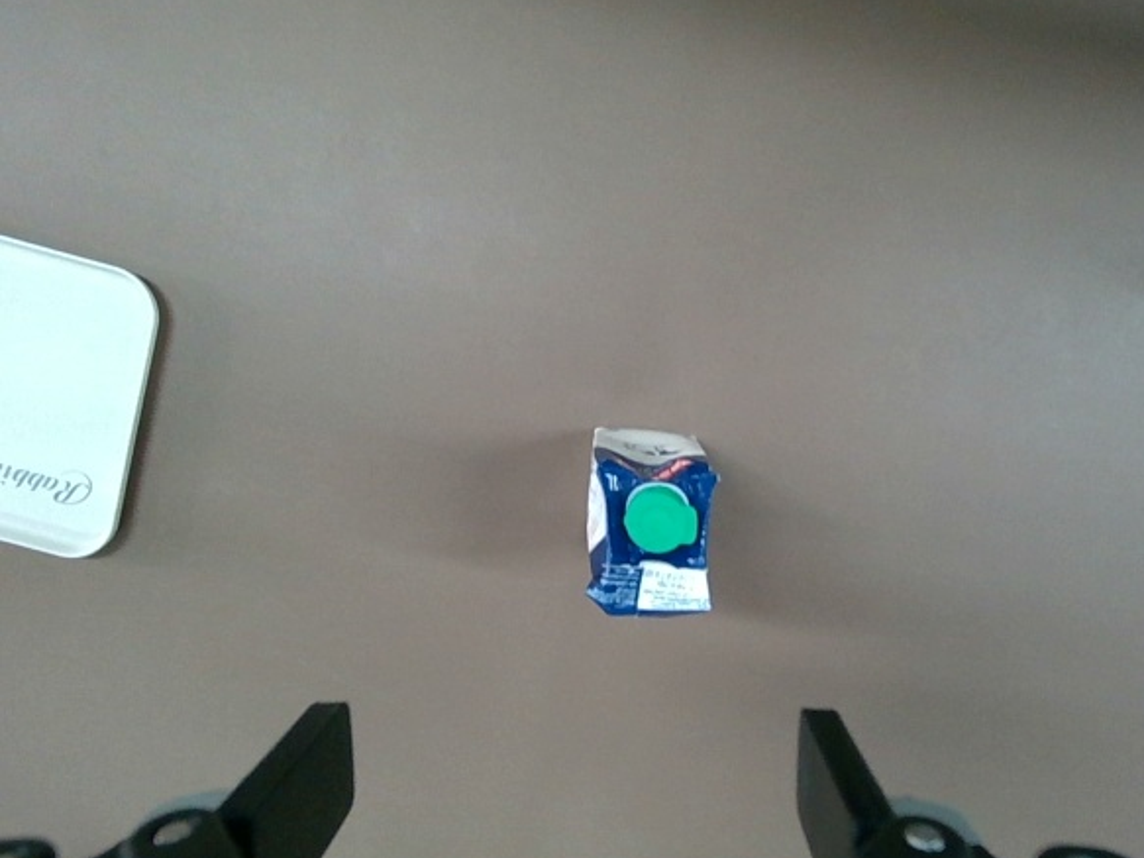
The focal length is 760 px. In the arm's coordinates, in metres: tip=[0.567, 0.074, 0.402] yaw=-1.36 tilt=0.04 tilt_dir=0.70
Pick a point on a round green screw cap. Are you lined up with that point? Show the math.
Round green screw cap: pixel (660, 521)
Going straight down, the gripper lands at: (614, 535)
Gap right in the picture: about 0.023 m
Gap up in the picture: about 0.007 m
Picture right, in the arm's axes = (cos(yaw), sin(yaw)) = (cos(-1.36), sin(-1.36)) = (0.209, -0.978)
Picture up, in the arm's axes = (-sin(yaw), cos(yaw)) = (0.978, 0.209)
Move = gap right * picture right + gap up * picture up = 0.023 * (0.209, -0.978) + 0.007 * (0.978, 0.209) = (0.012, -0.021) m
New position = tip + move = (0.567, 0.074) + (0.012, -0.021) = (0.579, 0.053) m
Length of the move = sqrt(0.012^2 + (-0.021)^2) = 0.024 m
Lined up (within 0.02 m)? 0.024 >= 0.02, so no
